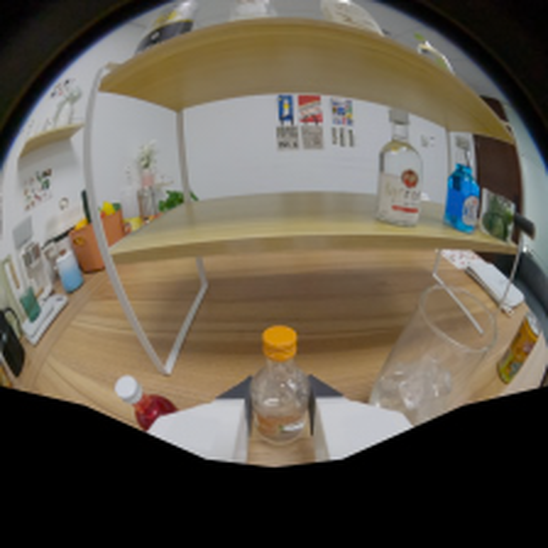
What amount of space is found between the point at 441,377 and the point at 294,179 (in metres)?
1.904

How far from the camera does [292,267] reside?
1.412ft

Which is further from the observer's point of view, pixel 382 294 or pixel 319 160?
pixel 319 160

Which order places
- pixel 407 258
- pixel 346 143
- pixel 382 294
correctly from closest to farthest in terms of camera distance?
1. pixel 382 294
2. pixel 407 258
3. pixel 346 143

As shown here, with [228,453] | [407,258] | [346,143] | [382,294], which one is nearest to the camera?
[228,453]

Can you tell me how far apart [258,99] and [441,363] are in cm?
206.4

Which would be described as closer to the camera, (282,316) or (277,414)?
(277,414)

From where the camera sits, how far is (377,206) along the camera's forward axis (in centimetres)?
15.1

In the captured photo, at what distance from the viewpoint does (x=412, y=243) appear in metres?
0.128

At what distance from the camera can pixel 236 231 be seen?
14.2cm

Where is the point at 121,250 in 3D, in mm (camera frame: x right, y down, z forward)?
(-120, -19, 135)

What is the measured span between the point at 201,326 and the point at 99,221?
0.686 feet

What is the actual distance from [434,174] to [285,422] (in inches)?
101.47

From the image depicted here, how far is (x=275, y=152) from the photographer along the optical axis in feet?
5.363

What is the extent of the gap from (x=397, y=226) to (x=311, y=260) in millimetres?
314

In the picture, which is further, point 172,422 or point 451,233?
point 451,233

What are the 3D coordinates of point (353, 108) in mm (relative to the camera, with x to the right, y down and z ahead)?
(722, -1519, 1382)

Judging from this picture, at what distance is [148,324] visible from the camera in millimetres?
293

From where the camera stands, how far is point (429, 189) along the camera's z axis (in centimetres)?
169.8

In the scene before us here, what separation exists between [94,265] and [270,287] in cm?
54.8

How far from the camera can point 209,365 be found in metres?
0.228

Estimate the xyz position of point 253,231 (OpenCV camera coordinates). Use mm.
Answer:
(-14, -29, 140)

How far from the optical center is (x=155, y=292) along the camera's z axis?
0.375 meters
